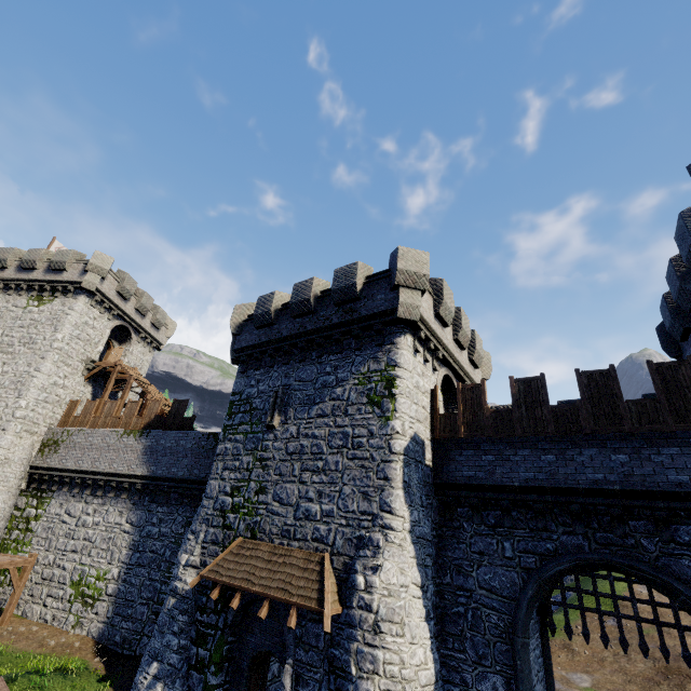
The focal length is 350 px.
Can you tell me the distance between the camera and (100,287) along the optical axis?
27.1 metres

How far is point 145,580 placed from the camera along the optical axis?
1719cm

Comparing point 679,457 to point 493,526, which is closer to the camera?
point 679,457

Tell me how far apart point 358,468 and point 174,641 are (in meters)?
9.51

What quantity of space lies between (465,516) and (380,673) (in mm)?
5457

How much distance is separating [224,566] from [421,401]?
943cm

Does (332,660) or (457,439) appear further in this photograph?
(457,439)

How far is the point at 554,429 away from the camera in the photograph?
11398 mm

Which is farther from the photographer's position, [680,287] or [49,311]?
[49,311]

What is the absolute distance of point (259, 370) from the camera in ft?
56.9

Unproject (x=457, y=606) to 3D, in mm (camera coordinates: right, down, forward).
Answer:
(3687, 8602, 11398)

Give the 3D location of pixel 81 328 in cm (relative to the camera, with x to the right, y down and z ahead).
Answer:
(-1999, -127, 2616)

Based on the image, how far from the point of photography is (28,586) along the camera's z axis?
19172 millimetres

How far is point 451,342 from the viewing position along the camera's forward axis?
16703 mm

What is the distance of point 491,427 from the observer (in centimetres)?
1251

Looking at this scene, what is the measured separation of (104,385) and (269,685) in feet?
80.1

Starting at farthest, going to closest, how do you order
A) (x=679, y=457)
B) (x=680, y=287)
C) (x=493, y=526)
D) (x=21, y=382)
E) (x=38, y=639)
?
1. (x=21, y=382)
2. (x=38, y=639)
3. (x=680, y=287)
4. (x=493, y=526)
5. (x=679, y=457)

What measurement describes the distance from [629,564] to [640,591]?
3215cm

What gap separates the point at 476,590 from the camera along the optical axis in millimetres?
11297

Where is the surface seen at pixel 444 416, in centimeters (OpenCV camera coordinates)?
(391, 280, 1367)

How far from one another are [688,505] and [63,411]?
33590mm

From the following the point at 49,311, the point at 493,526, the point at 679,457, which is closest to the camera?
the point at 679,457

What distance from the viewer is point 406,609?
9.36 meters
